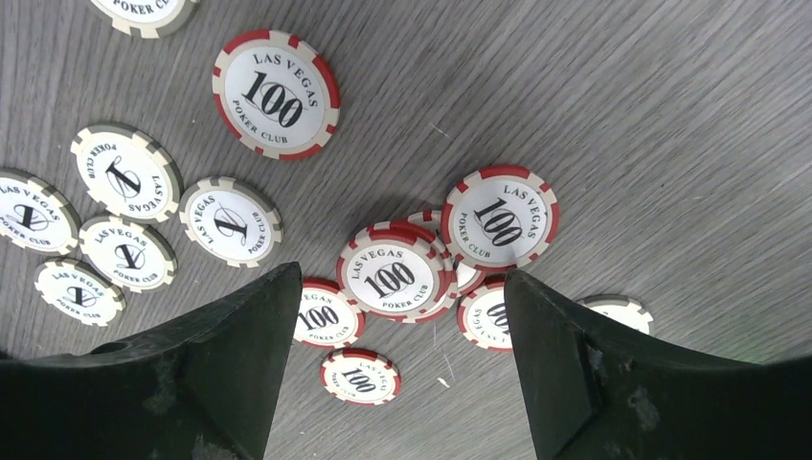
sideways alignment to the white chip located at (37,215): 14.6 centimetres left
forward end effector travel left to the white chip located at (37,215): 2.7 centimetres
